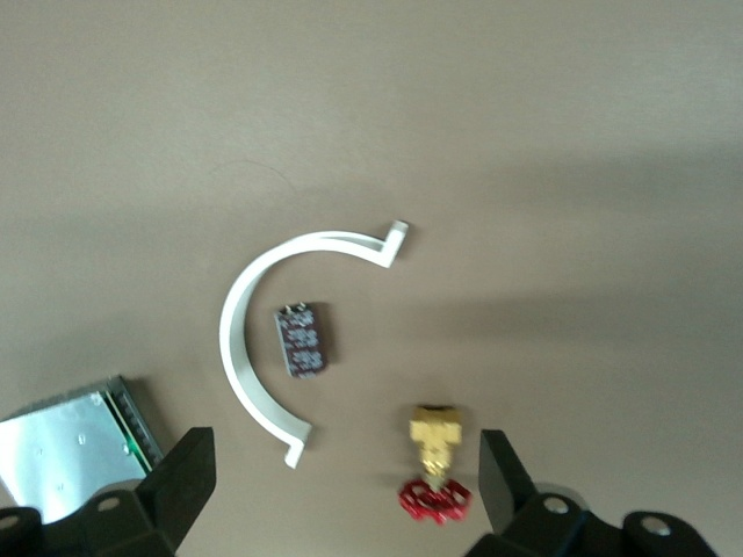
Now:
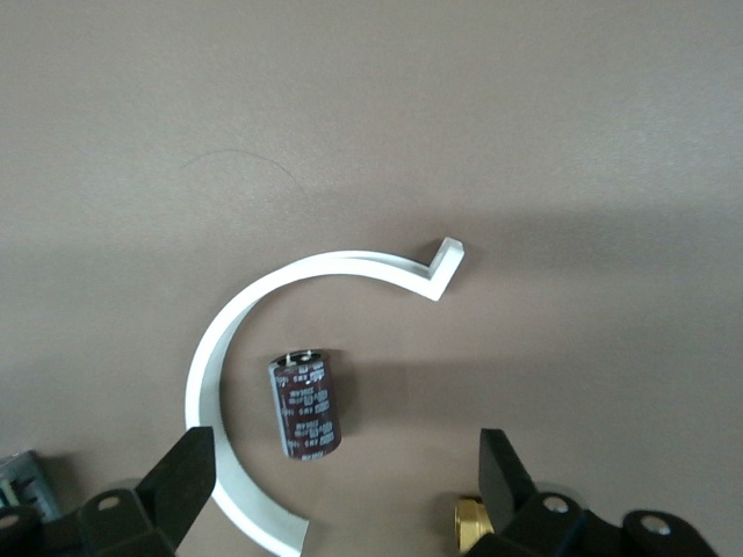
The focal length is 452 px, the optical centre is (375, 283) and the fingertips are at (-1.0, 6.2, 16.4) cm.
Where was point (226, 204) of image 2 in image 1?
[241, 200]
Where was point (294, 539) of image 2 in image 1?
[300, 434]
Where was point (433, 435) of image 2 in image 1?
[396, 362]
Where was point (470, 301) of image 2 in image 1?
[417, 266]
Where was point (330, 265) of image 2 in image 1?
[314, 243]
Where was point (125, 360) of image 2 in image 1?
[177, 312]
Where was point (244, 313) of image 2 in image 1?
[257, 278]
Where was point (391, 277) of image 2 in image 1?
[355, 252]
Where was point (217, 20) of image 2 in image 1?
[225, 65]
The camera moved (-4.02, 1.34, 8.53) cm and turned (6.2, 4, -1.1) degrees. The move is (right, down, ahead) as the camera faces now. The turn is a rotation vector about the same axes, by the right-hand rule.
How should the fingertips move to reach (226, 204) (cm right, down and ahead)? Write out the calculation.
Same point in image 1: (241, 200)
Lens distortion: small
Corrected for the turn = (241, 200) rotated by (-6.2, -4, 1.1) degrees = (209, 246)
Shift in y = 246 − 204 = 42 px
Pixels from centre = 246 − 283 = -37 px
Depth = (focal length × move down − pixels from centre × move ahead) ÷ shift = (452 × 1.34 − (-37) × 8.53) ÷ 42 = (605.68 − (-315.61)) ÷ 42 = 921.29 ÷ 42 = 21.9 cm
Right of the camera = (x − centre x) × depth ÷ focal length = (226 − 375) × 21.9 ÷ 452 = -7.2 cm
Down from the camera = (y − centre y) × depth ÷ focal length = (204 − 283) × 21.9 ÷ 452 = -3.8 cm
Offset = (right, down, depth) − fingertips = (-7.2, -3.8, 21.9) − (-1.0, 6.2, 16.4) = (-6.2, -10.0, 5.5) cm
Between the fingers? no
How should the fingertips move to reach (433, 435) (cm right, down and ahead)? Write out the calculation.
Same point in image 1: (396, 362)
Lens distortion: small
Corrected for the turn = (396, 362) rotated by (-6.2, -4, 1.1) degrees = (362, 414)
Shift in x = 362 − 433 = -71 px
Pixels from centre = 362 − 375 = -13 px
Depth = (focal length × move right − pixels from centre × move ahead) ÷ shift = (452 × (-4.02) − (-13) × 8.53) ÷ (-71) = (-1817.04 − (-110.89)) ÷ (-71) = -1706.15 ÷ (-71) = 24.0 cm
Right of the camera = (x − centre x) × depth ÷ focal length = (433 − 375) × 24.0 ÷ 452 = 3.1 cm
Down from the camera = (y − centre y) × depth ÷ focal length = (435 − 283) × 24.0 ÷ 452 = 8.1 cm
Offset = (right, down, depth) − fingertips = (3.1, 8.1, 24.0) − (-1.0, 6.2, 16.4) = (4.1, 1.9, 7.6) cm
Between the fingers? no
